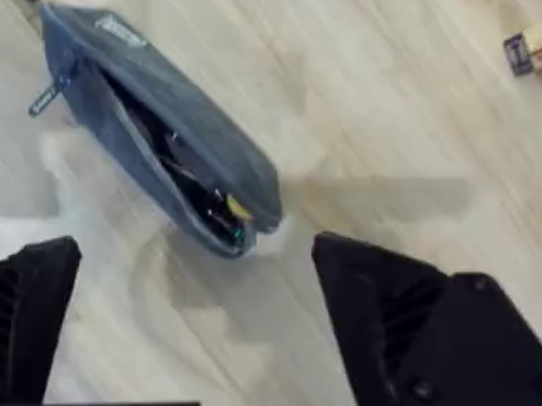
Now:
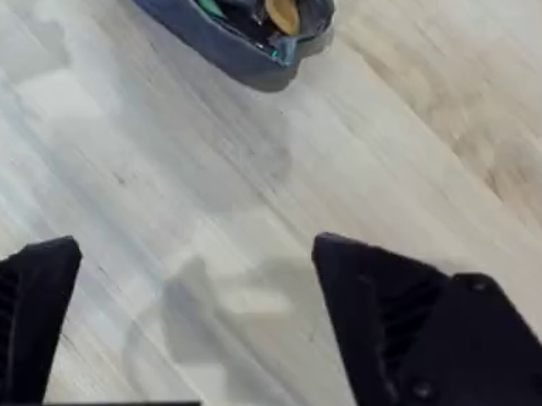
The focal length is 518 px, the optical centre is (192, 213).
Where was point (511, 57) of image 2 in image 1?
[456, 256]
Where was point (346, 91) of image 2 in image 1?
[296, 264]
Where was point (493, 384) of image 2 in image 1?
on the gripper
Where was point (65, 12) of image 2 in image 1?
[35, 145]
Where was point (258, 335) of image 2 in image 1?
out of view
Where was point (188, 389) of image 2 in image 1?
out of view
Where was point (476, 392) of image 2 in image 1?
on the gripper
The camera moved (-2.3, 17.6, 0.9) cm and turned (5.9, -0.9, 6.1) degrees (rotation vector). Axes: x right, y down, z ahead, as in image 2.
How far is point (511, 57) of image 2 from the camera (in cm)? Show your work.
Match in image 1: (456, 256)
Lens distortion: small
Without the rotation = (456, 256) rotated by (-5.9, 0.9, -6.1) degrees = (475, 281)
Parallax in y = 281 − 57 = 224 px
Pixels from centre = 281 − 213 = 68 px
Depth = (focal length × move down − pixels from centre × move ahead) ÷ parallax = (518 × 17.6 − 68 × 0.9) ÷ 224 = (9116.8 − 61.2) ÷ 224 = 9055.6 ÷ 224 = 40.4 cm
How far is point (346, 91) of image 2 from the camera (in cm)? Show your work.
Match in image 1: (296, 264)
Lens distortion: small
Without the rotation = (296, 264) rotated by (-5.9, 0.9, -6.1) degrees = (314, 307)
Parallax in y = 307 − 91 = 216 px
Pixels from centre = 307 − 213 = 94 px
Depth = (focal length × move down − pixels from centre × move ahead) ÷ parallax = (518 × 17.6 − 94 × 0.9) ÷ 216 = (9116.8 − 84.6) ÷ 216 = 9032.2 ÷ 216 = 41.8 cm
